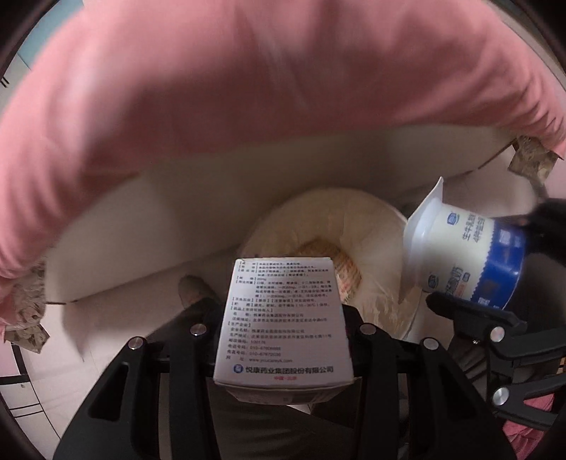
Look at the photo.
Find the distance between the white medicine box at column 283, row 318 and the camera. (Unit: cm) 7.1 centimetres
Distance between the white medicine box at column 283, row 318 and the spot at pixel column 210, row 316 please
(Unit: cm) 3.3 centimetres
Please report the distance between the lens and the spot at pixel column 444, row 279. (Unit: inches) 3.3 inches
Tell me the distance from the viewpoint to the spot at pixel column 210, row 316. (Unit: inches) 3.2 inches
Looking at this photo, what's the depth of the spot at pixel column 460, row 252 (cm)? 7.3 centimetres
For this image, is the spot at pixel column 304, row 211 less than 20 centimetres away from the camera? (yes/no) no
